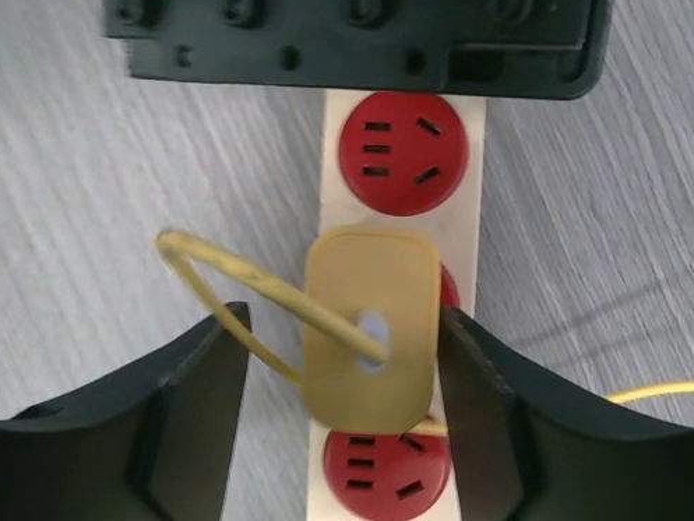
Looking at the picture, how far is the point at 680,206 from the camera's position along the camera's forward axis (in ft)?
0.596

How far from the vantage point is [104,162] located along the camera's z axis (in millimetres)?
186

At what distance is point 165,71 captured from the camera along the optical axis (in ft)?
0.309

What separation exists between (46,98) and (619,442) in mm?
199

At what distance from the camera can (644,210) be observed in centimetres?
18.2

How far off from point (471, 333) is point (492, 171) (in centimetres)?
7.8

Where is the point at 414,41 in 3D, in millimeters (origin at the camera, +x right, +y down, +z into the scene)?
(10, -31, 77)

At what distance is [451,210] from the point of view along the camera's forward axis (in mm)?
149

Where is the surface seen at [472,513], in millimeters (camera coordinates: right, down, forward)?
(25, 50, 109)

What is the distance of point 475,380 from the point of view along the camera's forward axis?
10.7 centimetres

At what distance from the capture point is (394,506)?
151 millimetres

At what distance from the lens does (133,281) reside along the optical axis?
18.9 centimetres

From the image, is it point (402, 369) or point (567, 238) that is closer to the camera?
point (402, 369)

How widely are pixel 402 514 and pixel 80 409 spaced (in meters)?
0.105

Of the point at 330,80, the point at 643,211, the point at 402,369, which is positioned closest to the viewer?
the point at 330,80

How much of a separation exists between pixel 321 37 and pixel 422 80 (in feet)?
0.054

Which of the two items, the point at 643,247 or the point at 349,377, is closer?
the point at 349,377
